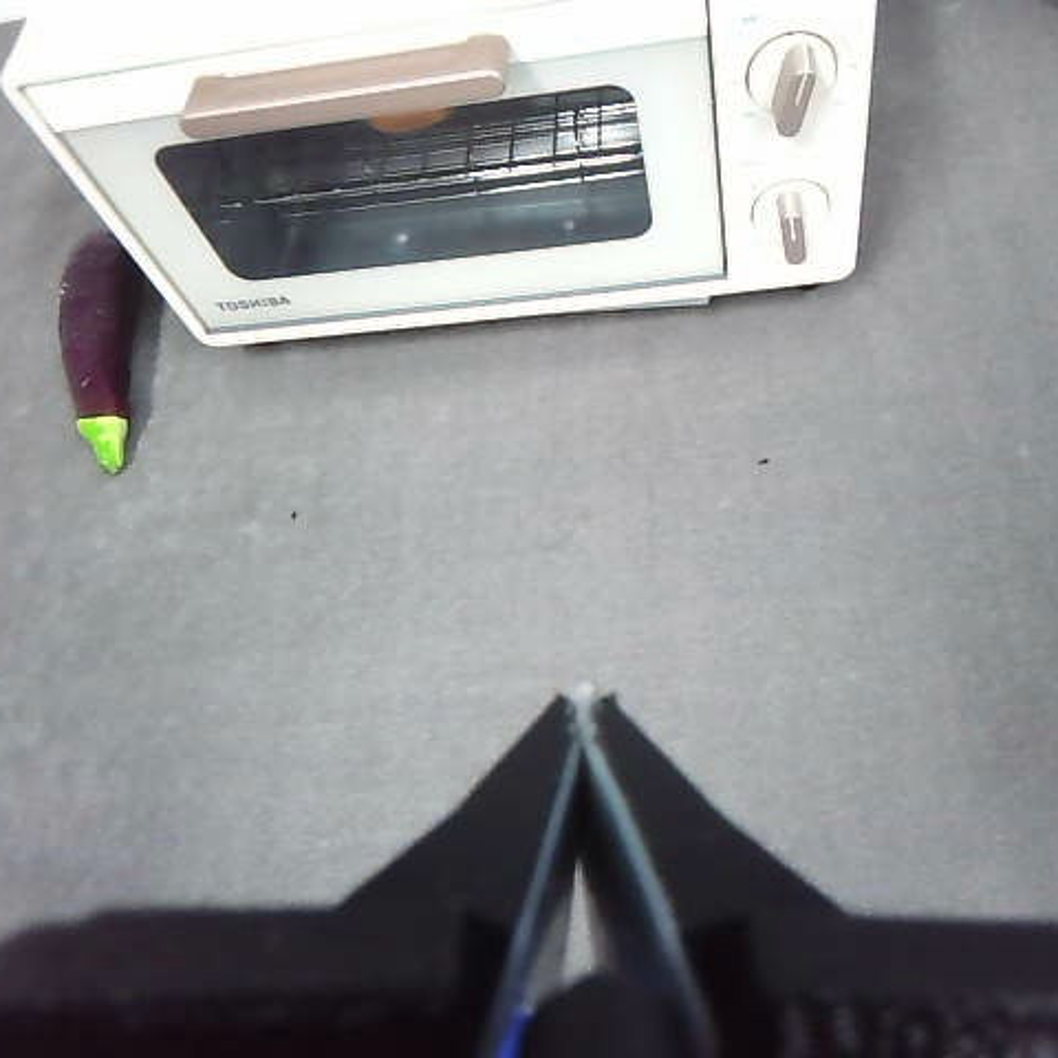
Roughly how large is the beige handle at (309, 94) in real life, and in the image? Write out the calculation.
True span ≈ 13.0 cm
Endpoints: (184, 113), (509, 65)
Span in the image = √((509 − 184)² + (113 − 65)²) = 329 px
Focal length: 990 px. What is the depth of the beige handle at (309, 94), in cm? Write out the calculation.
Depth = focal length × true span / span in the image = 990 × 13.0 / 329 = 39.1 cm
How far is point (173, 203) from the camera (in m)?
0.47
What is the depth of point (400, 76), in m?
0.39
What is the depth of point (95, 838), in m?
0.45
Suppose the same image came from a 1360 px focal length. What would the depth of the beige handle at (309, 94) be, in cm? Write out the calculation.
Depth = focal length × true span / span in the image = 1360 × 13.0 / 329 = 53.7 cm
